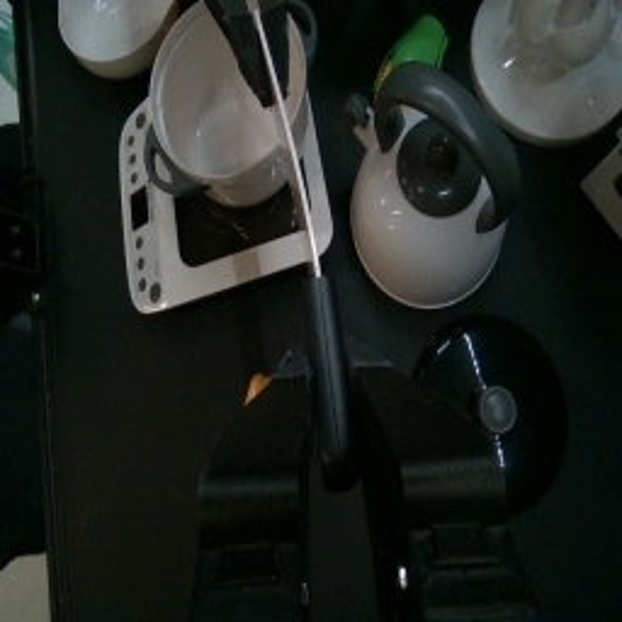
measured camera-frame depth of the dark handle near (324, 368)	11.6cm
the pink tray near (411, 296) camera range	Not found
